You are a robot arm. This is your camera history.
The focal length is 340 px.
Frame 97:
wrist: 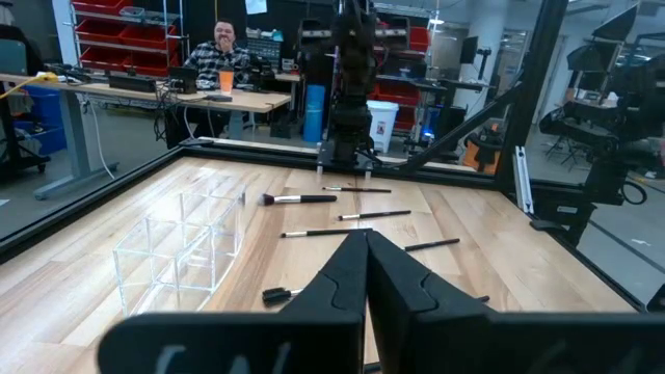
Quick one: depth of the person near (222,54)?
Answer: The person near (222,54) lies at roughly 2.38 metres from the camera.
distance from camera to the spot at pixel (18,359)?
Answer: The camera depth at the spot at pixel (18,359) is 0.26 metres.
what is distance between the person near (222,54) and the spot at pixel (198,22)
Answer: Taking depth into account, the person near (222,54) and the spot at pixel (198,22) are 1.91 metres apart.
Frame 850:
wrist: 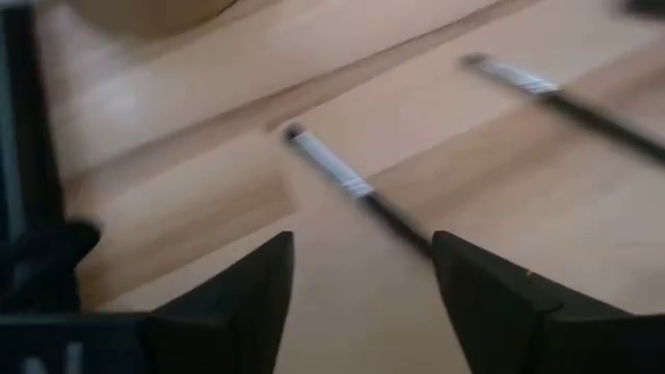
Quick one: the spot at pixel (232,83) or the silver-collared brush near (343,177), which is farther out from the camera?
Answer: Of the silver-collared brush near (343,177) and the spot at pixel (232,83), the one with the larger depth is the spot at pixel (232,83).
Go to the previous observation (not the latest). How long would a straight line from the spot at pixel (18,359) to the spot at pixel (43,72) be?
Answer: The spot at pixel (43,72) lies at a distance from the spot at pixel (18,359) of about 2.42 metres.
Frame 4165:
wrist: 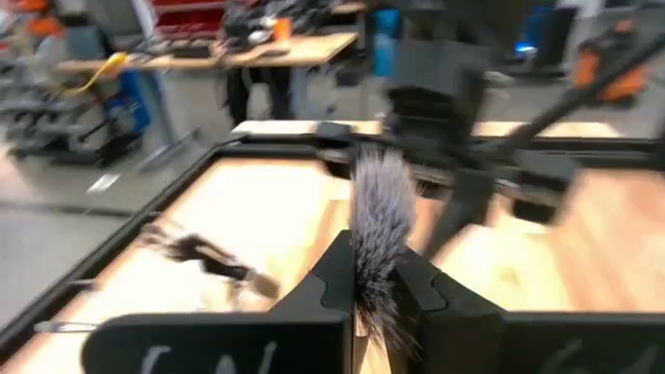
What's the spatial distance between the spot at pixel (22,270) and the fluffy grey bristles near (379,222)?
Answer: A string stretched from the spot at pixel (22,270) to the fluffy grey bristles near (379,222) would measure 2.24 metres.
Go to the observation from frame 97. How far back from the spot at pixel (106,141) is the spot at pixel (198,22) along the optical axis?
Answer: With the spot at pixel (106,141) set to zero depth, the spot at pixel (198,22) sits at 0.67 metres.
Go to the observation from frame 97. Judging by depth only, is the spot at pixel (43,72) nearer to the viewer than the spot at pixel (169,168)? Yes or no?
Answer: no
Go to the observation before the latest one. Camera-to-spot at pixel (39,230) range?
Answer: The spot at pixel (39,230) appears at a camera distance of 0.14 metres.
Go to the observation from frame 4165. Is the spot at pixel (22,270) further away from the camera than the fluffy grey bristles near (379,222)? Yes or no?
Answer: yes
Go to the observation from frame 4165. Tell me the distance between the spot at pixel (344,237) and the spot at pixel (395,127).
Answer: From the spot at pixel (344,237) to the spot at pixel (395,127) it is 0.15 metres.
